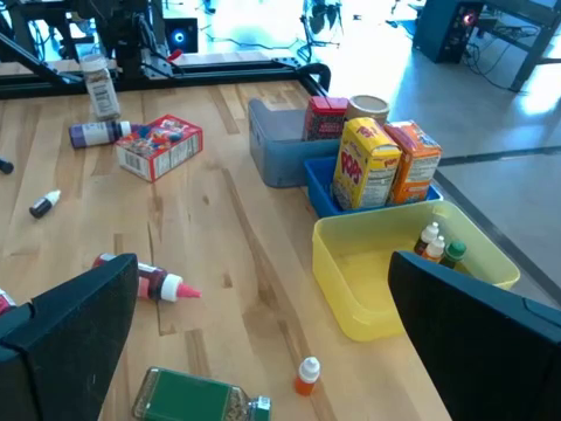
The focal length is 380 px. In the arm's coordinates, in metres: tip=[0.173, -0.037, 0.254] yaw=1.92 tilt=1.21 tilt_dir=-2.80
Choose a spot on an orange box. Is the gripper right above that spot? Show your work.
Orange box: at (420, 147)
Going straight down, the gripper lands: below the picture
Gap right in the picture ≈ 0.199 m
Gap up in the picture ≈ 0.299 m
Picture right, in the arm's axes = (cos(yaw), sin(yaw)) = (cos(1.92), sin(1.92)) = (-0.342, 0.940)
Picture up, in the arm's axes = (-sin(yaw), cos(yaw)) = (-0.940, -0.342)
Move = gap right × picture right + gap up × picture up = 0.199 × (-0.342, 0.940) + 0.299 × (-0.940, -0.342) = (-0.349, 0.085) m
Target = tip + move = (0.173, -0.037) + (-0.349, 0.085) = (-0.176, 0.048) m
Distance to move = √((-0.349)² + 0.085²) = 0.359 m
Lined up (within 0.02 m)? 0.359 ≥ 0.02, so no
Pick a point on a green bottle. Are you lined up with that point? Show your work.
Green bottle: at (178, 397)
Going straight down, the gripper lands: below the picture
Gap right in the picture ≈ -0.055 m
Gap up in the picture ≈ 0.055 m
Picture right, in the arm's axes = (cos(yaw), sin(yaw)) = (cos(1.92), sin(1.92)) = (-0.342, 0.940)
Picture up, in the arm's axes = (-sin(yaw), cos(yaw)) = (-0.940, -0.342)
Move = gap right × picture right + gap up × picture up = -0.055 × (-0.342, 0.940) + 0.055 × (-0.940, -0.342) = (-0.033, -0.071) m
Target = tip + move = (0.173, -0.037) + (-0.033, -0.071) = (0.140, -0.108) m
Distance to move = √((-0.033)² + (-0.071)²) = 0.078 m
Lined up (within 0.02 m)? 0.078 ≥ 0.02, so no
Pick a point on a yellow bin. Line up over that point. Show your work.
Yellow bin: at (358, 239)
Going straight down, the gripper lands: below the picture
Gap right in the picture ≈ 0.136 m
Gap up in the picture ≈ 0.247 m
Picture right, in the arm's axes = (cos(yaw), sin(yaw)) = (cos(1.92), sin(1.92)) = (-0.342, 0.940)
Picture up, in the arm's axes = (-sin(yaw), cos(yaw)) = (-0.940, -0.342)
Move = gap right × picture right + gap up × picture up = 0.136 × (-0.342, 0.940) + 0.247 × (-0.940, -0.342) = (-0.279, 0.043) m
Target = tip + move = (0.173, -0.037) + (-0.279, 0.043) = (-0.106, 0.006) m
Distance to move = √((-0.279)² + 0.043²) = 0.282 m
Already lined up (within 0.02 m)? 0.282 ≥ 0.02, so no
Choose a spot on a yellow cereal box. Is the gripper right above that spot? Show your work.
Yellow cereal box: at (368, 152)
Going straight down, the gripper lands: below the picture
Gap right in the picture ≈ 0.140 m
Gap up in the picture ≈ 0.294 m
Picture right, in the arm's axes = (cos(yaw), sin(yaw)) = (cos(1.92), sin(1.92)) = (-0.342, 0.940)
Picture up, in the arm's axes = (-sin(yaw), cos(yaw)) = (-0.940, -0.342)
Move = gap right × picture right + gap up × picture up = 0.140 × (-0.342, 0.940) + 0.294 × (-0.940, -0.342) = (-0.324, 0.031) m
Target = tip + move = (0.173, -0.037) + (-0.324, 0.031) = (-0.151, -0.006) m
Distance to move = √((-0.324)² + 0.031²) = 0.325 m
Lined up (within 0.02 m)? 0.325 ≥ 0.02, so no
